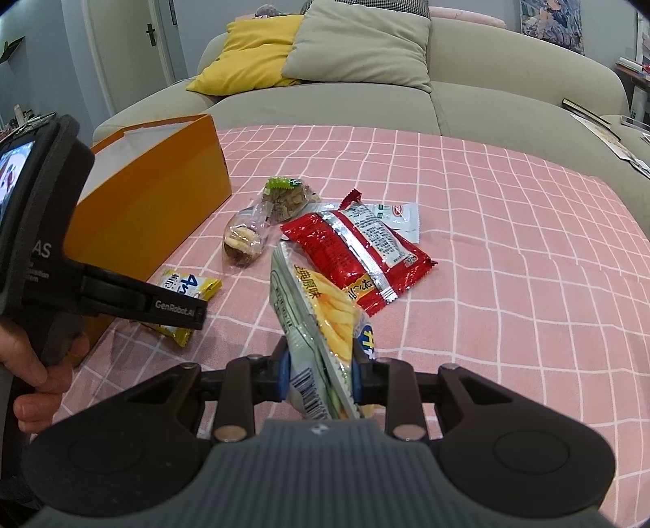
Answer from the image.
- direct distance point 385,503–point 193,240 (inches): 13.2
- point 416,24 rearward offset from point 105,228 (inches): 21.0
- farther target (point 193,240, point 532,259): point 193,240
- extra depth of point 573,271 over point 385,503 (inches): 7.8
- depth of point 550,245 (inches): 10.4
- point 573,271 / point 105,228 distance (inches): 18.1
